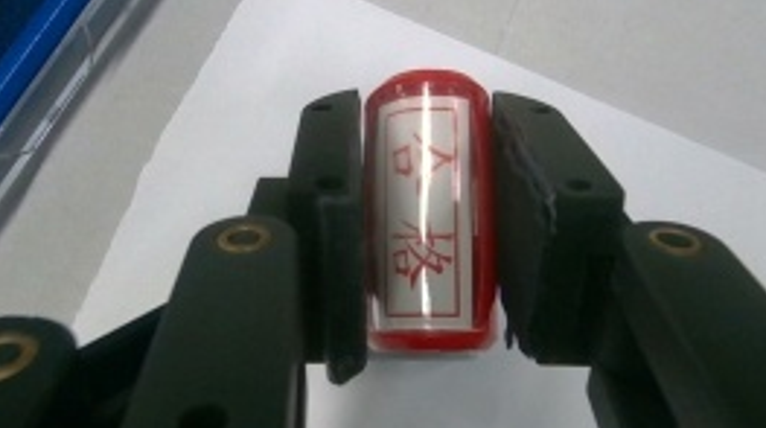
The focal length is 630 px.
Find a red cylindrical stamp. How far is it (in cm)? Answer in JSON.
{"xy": [426, 112], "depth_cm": 10.7}
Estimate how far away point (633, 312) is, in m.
0.075
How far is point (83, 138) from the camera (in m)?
0.147
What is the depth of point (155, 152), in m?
0.146
